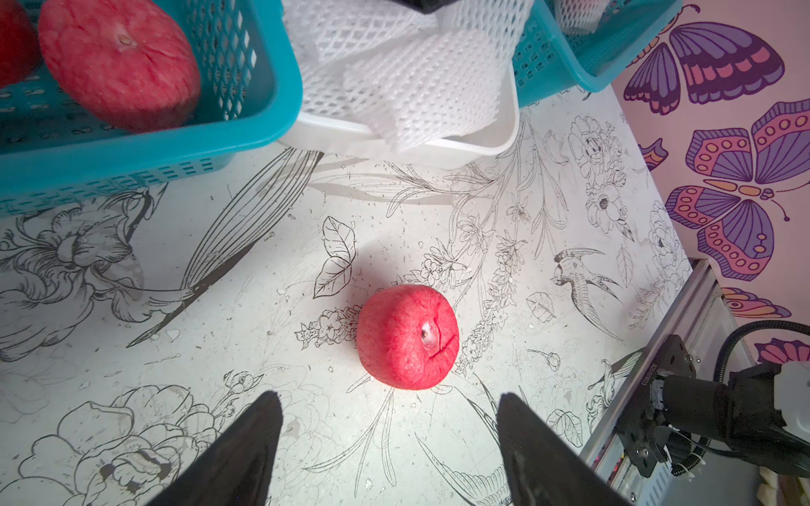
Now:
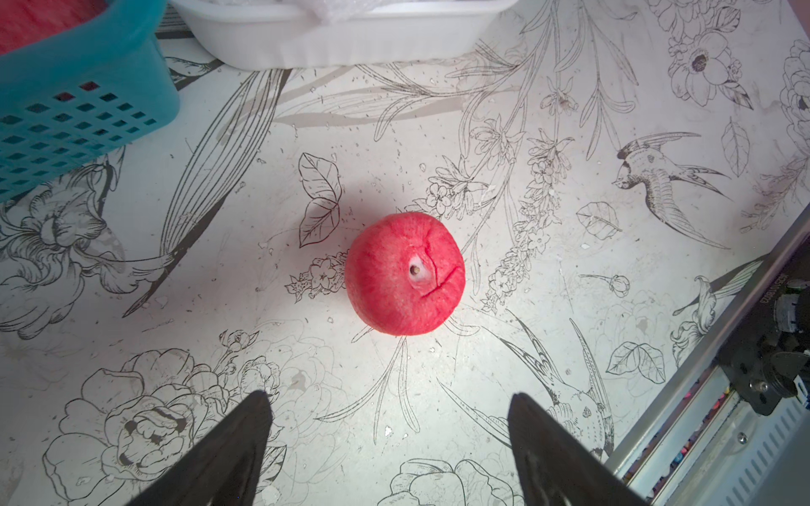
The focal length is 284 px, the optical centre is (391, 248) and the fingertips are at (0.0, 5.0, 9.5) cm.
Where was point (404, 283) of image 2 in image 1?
[419, 345]
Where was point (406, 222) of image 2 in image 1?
[423, 294]
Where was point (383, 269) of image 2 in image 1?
[406, 331]
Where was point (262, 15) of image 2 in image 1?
[338, 127]
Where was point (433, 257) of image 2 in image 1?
[439, 325]
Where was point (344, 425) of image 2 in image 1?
[329, 476]
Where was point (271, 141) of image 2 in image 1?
[302, 202]
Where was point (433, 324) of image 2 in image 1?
[435, 382]
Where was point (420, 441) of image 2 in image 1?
[395, 495]
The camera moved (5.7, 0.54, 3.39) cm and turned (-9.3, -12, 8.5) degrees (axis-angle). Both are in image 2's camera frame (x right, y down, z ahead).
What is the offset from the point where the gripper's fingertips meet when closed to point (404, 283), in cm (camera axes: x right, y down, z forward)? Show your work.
Same point in image 1: (419, 345)
Lens distortion: small
With the camera's turn undone = (419, 345) rotated by (9.3, 12, -8.5) degrees = (490, 290)
Shift in x = 490 - 404 = 86 px
Pixels from centre = 490 - 391 = 99 px
Depth = (focal length · move right - pixels from centre · move ahead) / shift = (284 · 5.7 - 99 · 3.39) / 86 = (1618.8 - 335.61) / 86 = 1283.19 / 86 = 14.9 cm
Right of the camera = (x - centre x) · depth / focal length = (404 - 391) · 14.9 / 284 = 0.7 cm
Down from the camera = (y - centre y) · depth / focal length = (283 - 248) · 14.9 / 284 = 1.8 cm
From the fingertips = (right, down, depth) - fingertips = (0.7, 1.8, 14.9) - (0.0, 5.0, 9.5) = (0.7, -3.2, 5.4) cm
Between the fingers? no
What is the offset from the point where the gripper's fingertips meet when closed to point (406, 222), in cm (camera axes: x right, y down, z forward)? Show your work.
Same point in image 1: (423, 294)
Lens distortion: small
With the camera's turn undone = (423, 294) rotated by (9.3, 12, -8.5) degrees = (488, 239)
Shift in x = 488 - 406 = 82 px
Pixels from centre = 488 - 391 = 97 px
Depth = (focal length · move right - pixels from centre · move ahead) / shift = (284 · 5.7 - 97 · 3.39) / 82 = (1618.8 - 328.83) / 82 = 1289.97 / 82 = 15.7 cm
Right of the camera = (x - centre x) · depth / focal length = (406 - 391) · 15.7 / 284 = 0.8 cm
Down from the camera = (y - centre y) · depth / focal length = (222 - 248) · 15.7 / 284 = -1.4 cm
From the fingertips = (right, down, depth) - fingertips = (0.8, -1.4, 15.7) - (0.0, 5.0, 9.5) = (0.8, -6.4, 6.2) cm
Between the fingers? no
